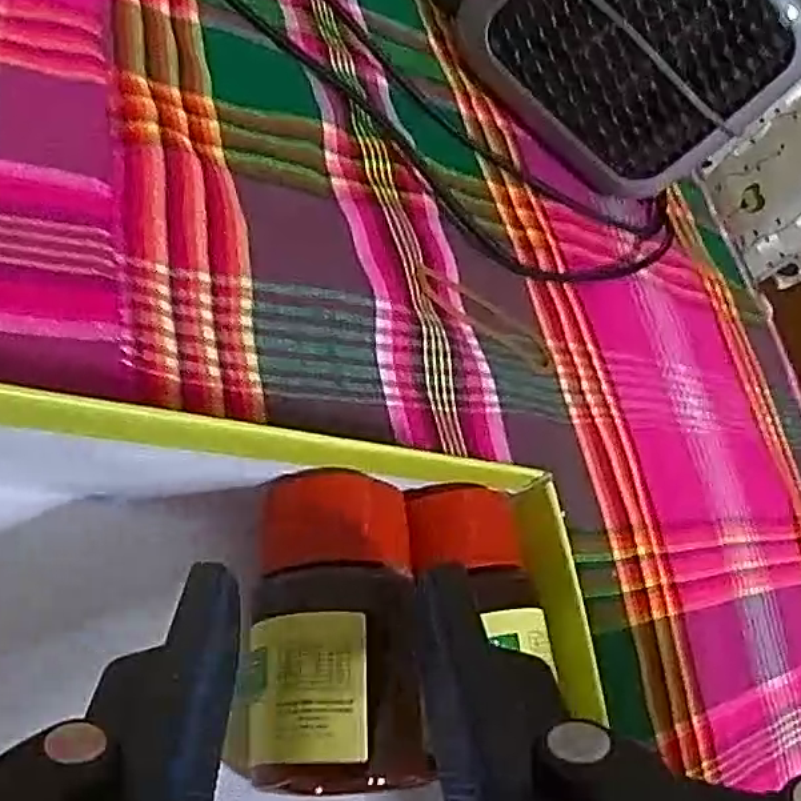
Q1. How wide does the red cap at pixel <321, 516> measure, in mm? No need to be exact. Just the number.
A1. 17

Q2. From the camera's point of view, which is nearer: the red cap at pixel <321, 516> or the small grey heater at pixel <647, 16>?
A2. red cap

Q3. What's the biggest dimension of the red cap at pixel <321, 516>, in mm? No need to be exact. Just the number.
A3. 27

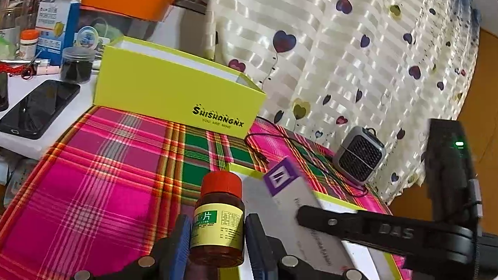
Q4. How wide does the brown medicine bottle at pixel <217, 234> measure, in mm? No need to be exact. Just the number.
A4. 28

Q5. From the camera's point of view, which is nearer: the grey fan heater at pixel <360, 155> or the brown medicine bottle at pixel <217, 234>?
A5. brown medicine bottle

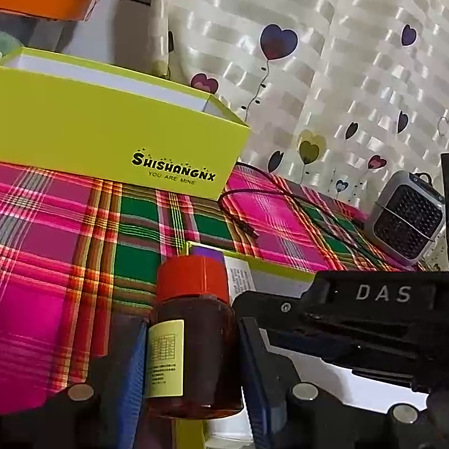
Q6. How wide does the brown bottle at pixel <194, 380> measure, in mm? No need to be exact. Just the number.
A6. 30

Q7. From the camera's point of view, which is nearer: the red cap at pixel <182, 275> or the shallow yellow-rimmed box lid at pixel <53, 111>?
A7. red cap

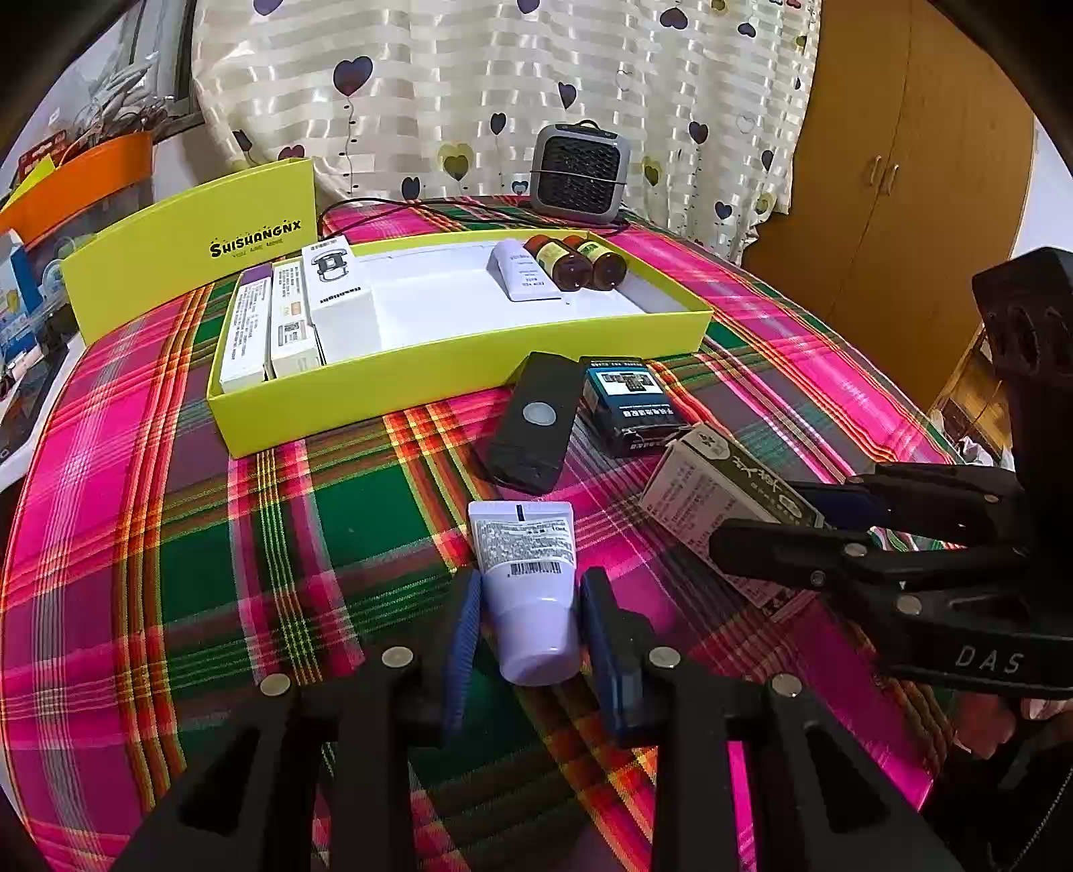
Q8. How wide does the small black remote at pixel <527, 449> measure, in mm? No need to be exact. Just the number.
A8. 26

